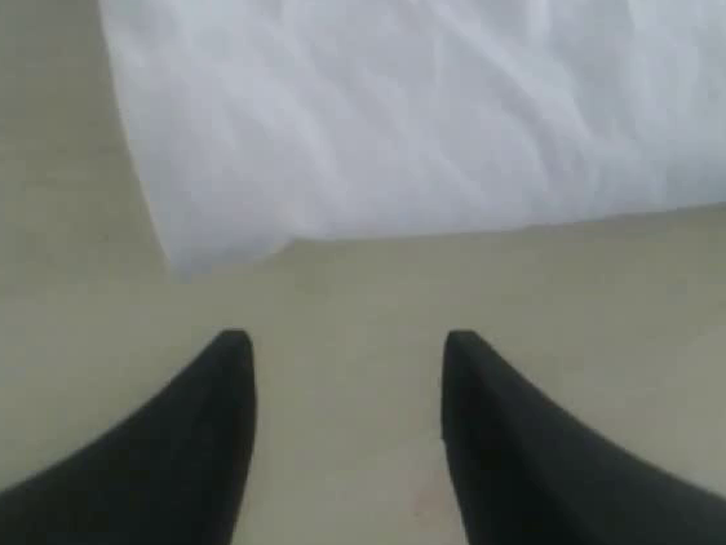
1. Looking at this photo, what's the depth of the spot at (705, 189)? No need to be exact.
Maybe 19 cm.
2. Which is further into the scene, the spot at (580, 479) or the spot at (13, 221)?
The spot at (13, 221).
3. If you measured from the camera, would the spot at (313, 447) or the spot at (614, 353) be closer?
Should be the spot at (313, 447).
4. In terms of distance to the camera, which is greater: the spot at (65, 209) or the spot at (705, 216)?
My answer is the spot at (705, 216).
